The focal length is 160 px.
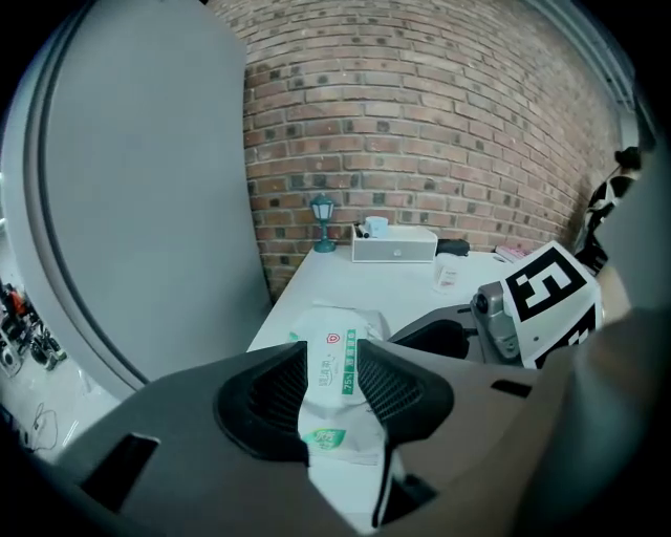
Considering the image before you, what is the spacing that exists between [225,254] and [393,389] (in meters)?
0.454

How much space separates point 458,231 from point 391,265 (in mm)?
358

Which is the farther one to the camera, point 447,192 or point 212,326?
point 447,192

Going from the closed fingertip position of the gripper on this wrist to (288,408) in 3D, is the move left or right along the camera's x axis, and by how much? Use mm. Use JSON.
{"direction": "left", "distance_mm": 32}

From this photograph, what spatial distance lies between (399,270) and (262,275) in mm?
484

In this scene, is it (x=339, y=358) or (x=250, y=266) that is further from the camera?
(x=250, y=266)

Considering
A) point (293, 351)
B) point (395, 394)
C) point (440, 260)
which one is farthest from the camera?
point (440, 260)

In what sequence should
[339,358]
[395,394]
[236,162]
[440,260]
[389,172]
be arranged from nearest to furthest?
[395,394]
[339,358]
[440,260]
[236,162]
[389,172]

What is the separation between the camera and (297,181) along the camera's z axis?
1.597 ft

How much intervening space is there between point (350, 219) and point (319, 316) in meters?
0.406

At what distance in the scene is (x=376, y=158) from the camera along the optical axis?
0.433 m

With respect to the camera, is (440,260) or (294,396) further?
(440,260)

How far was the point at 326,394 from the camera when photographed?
0.123 meters

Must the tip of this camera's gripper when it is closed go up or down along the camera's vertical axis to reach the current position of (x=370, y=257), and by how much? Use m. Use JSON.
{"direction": "up", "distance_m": 0.079}

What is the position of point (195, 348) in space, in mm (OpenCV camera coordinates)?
(-300, 178, 253)

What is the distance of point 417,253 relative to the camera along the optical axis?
41.7cm

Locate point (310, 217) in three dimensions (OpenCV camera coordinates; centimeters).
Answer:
(-8.3, -17.4, 54.2)

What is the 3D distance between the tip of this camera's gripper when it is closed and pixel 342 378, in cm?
6.2

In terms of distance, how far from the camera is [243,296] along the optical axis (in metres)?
0.455

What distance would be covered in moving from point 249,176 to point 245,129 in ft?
0.570

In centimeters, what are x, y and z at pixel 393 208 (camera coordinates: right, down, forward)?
(20.3, -20.0, 50.2)

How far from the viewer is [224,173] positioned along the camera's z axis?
1.080 feet

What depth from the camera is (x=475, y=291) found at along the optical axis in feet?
0.995

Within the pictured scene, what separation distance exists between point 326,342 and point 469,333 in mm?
151

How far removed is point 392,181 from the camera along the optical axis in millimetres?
462

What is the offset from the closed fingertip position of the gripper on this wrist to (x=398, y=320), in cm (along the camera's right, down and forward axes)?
(10.2, 3.8, 13.9)

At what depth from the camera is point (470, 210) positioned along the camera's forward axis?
46.7 centimetres
